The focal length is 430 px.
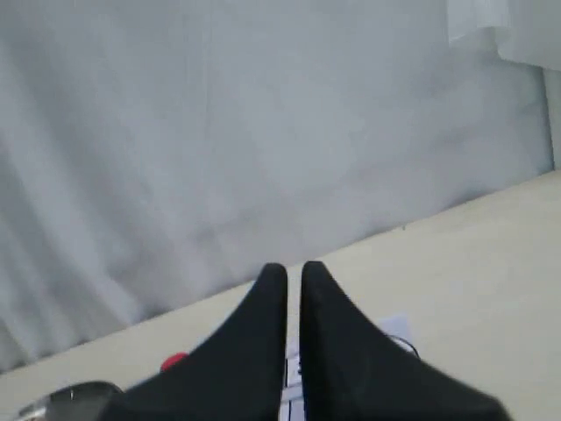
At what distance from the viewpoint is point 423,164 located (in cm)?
71.1

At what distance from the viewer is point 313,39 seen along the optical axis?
0.64 metres

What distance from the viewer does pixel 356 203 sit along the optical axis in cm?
72.6

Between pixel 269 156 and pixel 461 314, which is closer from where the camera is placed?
pixel 461 314

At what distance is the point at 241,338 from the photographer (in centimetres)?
7.6

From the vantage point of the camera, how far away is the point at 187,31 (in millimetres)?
633

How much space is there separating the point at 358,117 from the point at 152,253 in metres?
0.41

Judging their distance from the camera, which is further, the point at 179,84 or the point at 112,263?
the point at 112,263

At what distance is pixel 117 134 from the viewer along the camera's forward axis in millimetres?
679

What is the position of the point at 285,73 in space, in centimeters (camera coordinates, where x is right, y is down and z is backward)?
(0.9, -18.2, -65.8)

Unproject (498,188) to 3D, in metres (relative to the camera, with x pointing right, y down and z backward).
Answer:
(0.365, -0.008, -0.726)

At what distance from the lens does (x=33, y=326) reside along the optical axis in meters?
0.78

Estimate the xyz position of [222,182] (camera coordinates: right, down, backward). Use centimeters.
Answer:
(-9.4, -1.7, -70.9)

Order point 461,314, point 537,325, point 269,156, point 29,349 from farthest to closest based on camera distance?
point 29,349 → point 269,156 → point 461,314 → point 537,325

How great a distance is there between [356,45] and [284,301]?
617 mm

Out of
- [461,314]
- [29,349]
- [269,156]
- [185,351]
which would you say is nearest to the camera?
[461,314]

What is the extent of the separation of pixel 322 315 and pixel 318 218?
2.130 ft

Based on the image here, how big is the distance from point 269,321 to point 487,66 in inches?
27.71

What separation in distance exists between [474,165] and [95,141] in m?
0.61

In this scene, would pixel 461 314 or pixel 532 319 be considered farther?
pixel 461 314

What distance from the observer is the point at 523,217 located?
620 millimetres

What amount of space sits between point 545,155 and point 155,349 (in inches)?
27.34

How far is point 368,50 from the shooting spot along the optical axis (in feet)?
2.14
